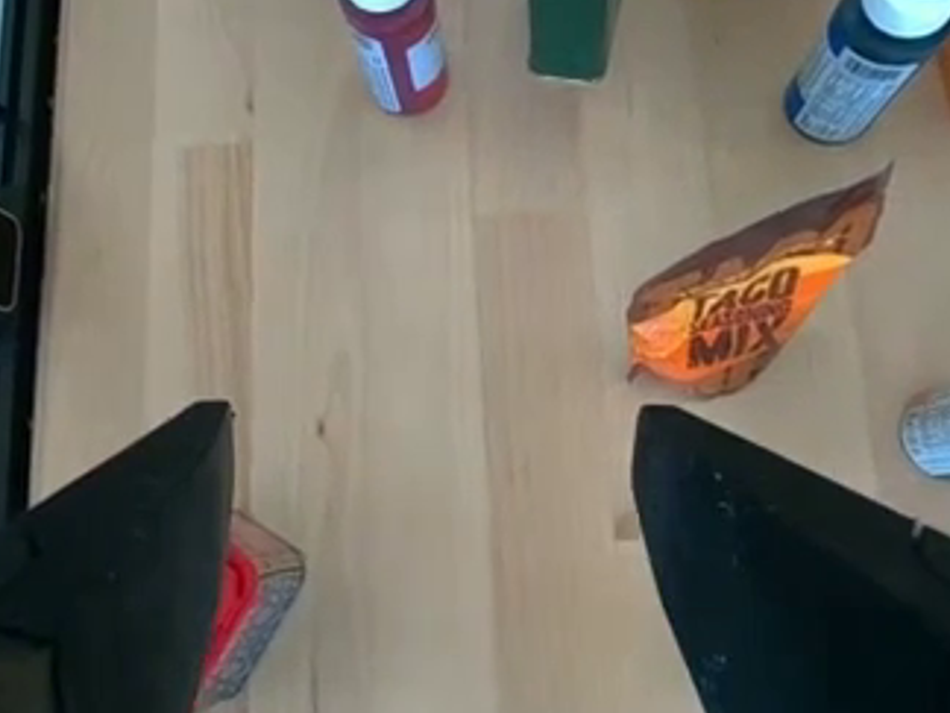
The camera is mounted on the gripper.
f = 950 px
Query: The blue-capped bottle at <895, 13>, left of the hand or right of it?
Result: Looks like right.
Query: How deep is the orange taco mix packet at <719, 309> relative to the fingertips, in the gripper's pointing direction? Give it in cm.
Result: About 18.2 centimetres.
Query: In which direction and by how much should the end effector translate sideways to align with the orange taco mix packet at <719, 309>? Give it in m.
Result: For the orange taco mix packet at <719, 309>: 0.105 metres to the right.
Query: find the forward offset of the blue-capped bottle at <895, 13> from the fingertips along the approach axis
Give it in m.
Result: Around 0.209 metres forward.
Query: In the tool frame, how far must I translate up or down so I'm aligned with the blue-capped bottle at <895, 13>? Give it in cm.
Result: The TCP, moving up or down in the end effector's frame to center on the blue-capped bottle at <895, 13>, needs to go 3.1 centimetres up.
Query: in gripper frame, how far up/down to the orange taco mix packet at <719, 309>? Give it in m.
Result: The up/down offset of the orange taco mix packet at <719, 309> from the tool axis, in the gripper frame, is 0.057 metres down.
